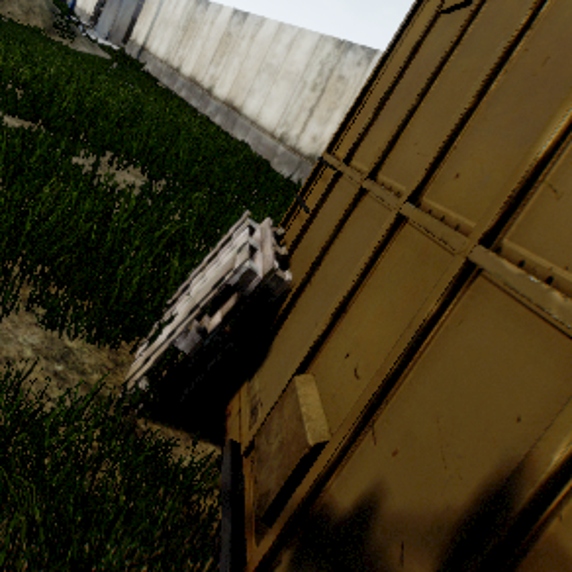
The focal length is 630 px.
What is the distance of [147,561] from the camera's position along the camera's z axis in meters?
3.24

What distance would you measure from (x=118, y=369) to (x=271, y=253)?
1429 mm

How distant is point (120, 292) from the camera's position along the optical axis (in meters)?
5.05

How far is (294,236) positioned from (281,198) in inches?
310

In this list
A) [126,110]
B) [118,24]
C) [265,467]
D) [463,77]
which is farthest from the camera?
[118,24]

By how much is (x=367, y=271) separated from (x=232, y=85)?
17.7 m

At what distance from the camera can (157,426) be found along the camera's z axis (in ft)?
14.0

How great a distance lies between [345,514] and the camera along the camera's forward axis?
224cm

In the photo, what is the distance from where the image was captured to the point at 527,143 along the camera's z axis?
2.37m

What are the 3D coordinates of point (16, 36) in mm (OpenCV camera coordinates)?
(-8165, -7593, 17215)

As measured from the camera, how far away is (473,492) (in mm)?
1736

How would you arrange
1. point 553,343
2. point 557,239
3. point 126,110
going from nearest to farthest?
point 553,343, point 557,239, point 126,110

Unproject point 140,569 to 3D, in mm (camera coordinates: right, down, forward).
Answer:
(-676, 1258, 2944)

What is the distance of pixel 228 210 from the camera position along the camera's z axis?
33.1 feet

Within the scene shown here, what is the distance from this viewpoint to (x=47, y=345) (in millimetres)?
4365

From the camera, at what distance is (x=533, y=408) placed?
66.5 inches

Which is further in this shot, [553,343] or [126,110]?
[126,110]

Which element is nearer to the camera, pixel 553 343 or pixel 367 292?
pixel 553 343

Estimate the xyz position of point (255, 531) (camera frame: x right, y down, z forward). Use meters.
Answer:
(-0.15, 1.00, 2.80)

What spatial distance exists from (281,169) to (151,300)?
11338 mm

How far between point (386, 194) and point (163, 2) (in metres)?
27.3

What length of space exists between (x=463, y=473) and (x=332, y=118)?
14.0 m

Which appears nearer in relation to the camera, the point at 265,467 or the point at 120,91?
the point at 265,467
